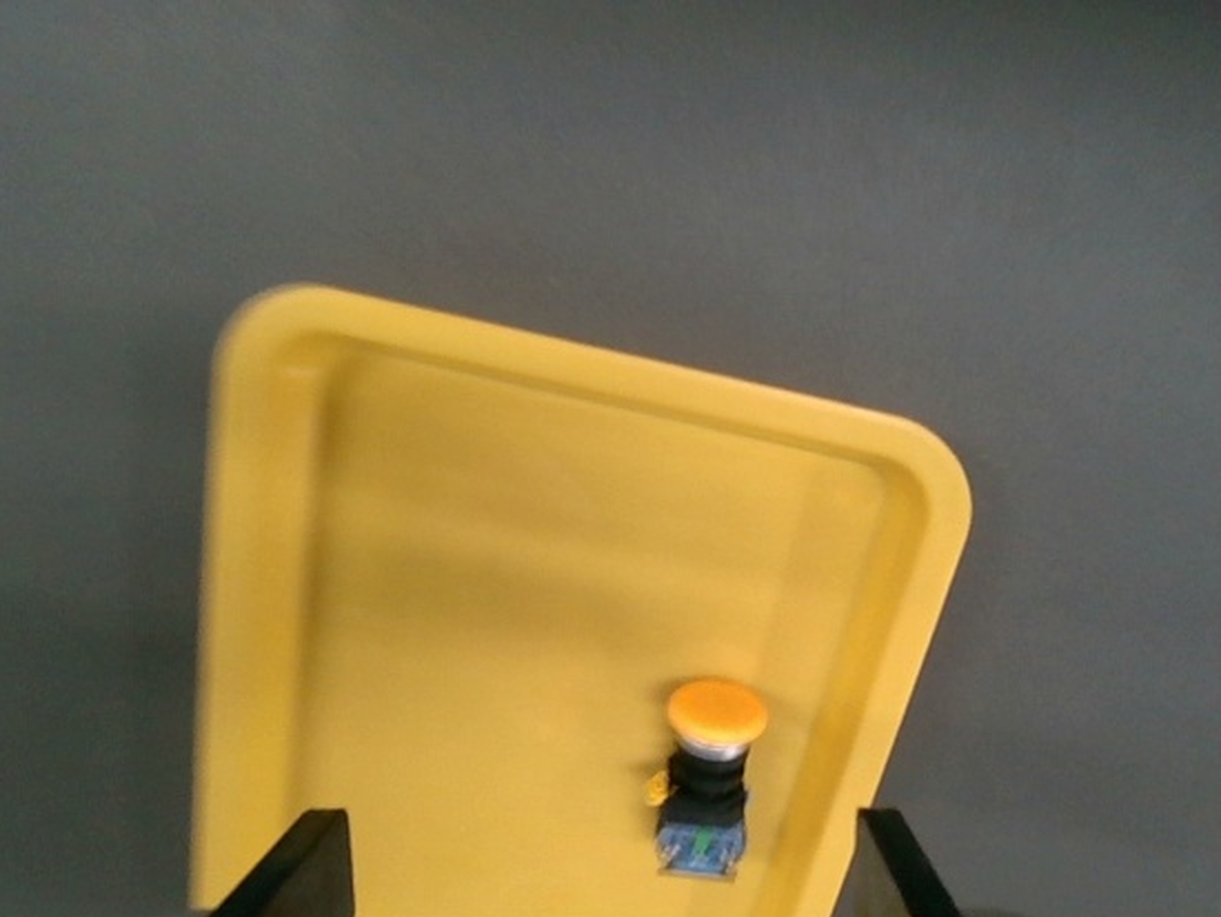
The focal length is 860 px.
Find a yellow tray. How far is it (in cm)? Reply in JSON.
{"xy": [487, 533], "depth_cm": 33.7}
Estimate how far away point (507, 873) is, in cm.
38.8
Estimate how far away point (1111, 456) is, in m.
0.314
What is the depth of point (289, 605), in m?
0.344
